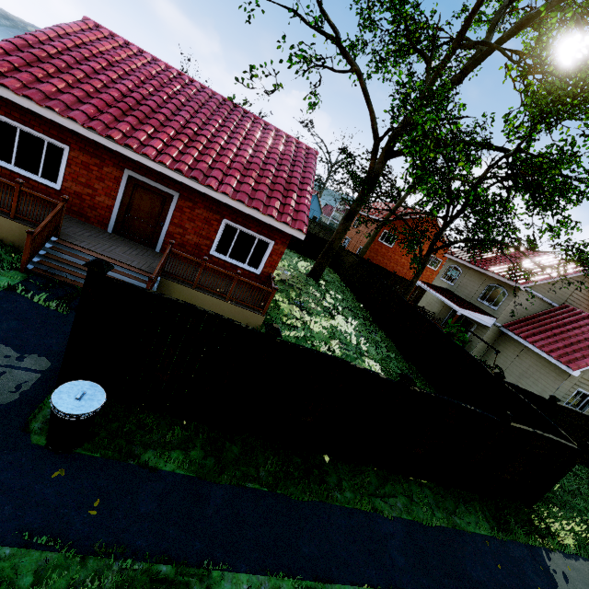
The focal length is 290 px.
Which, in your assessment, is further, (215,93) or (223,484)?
(215,93)

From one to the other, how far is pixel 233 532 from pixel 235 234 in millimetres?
8679

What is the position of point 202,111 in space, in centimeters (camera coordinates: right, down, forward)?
(-358, -715, 1152)

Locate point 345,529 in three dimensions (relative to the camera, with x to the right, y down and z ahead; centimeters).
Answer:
(95, 435, 545)

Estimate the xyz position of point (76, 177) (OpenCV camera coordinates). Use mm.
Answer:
(-6986, -3766, 9453)

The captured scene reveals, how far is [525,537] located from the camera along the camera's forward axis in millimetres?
7406

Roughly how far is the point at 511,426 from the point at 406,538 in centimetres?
367

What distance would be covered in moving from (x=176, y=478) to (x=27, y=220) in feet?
26.2

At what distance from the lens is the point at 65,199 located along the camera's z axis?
791cm

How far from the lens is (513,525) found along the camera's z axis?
25.4ft

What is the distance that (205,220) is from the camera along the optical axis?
10461mm

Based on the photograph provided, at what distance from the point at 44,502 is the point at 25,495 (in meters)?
0.26

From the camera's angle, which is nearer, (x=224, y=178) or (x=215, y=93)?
(x=224, y=178)

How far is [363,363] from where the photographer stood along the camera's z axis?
40.3 feet

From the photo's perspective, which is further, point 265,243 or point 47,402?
point 265,243

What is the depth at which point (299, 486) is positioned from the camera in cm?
556

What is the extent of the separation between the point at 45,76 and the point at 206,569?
508 inches

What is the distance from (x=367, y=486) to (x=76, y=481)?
5562mm

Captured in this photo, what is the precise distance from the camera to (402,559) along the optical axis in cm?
546

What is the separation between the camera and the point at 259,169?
11250 mm

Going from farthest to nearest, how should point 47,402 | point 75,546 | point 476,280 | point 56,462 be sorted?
point 476,280 → point 47,402 → point 56,462 → point 75,546

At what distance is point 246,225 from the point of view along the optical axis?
10719 millimetres

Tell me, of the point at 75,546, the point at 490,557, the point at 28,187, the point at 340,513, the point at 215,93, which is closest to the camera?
the point at 75,546
